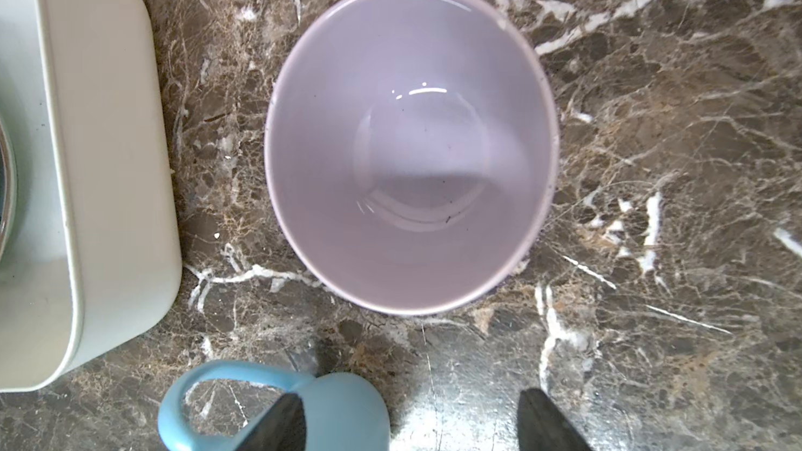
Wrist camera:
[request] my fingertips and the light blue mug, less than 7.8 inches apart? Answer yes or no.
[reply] yes
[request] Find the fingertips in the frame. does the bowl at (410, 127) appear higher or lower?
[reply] higher
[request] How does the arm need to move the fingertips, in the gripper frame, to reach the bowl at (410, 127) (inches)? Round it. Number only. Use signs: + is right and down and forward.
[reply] [+0, -1, +5]
